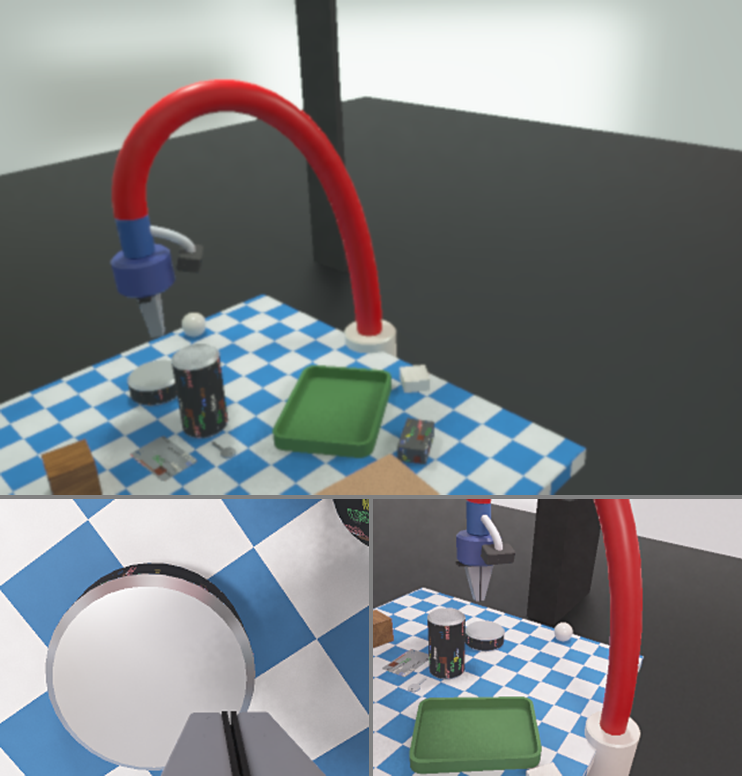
depth of the can located at (146, 661)
Round it. roughly 19cm
Estimate how far from the lens the surface at (162, 653) is. Round it. roughly 19cm
Which of the surface at (52, 770) and the surface at (103, 667) is at the front, depth-wise? the surface at (103, 667)
What's the range from the camera to the surface at (59, 710)? Round it. roughly 20cm
How far is the can located at (146, 661) away from the surface at (150, 511)? Round it. roughly 7cm
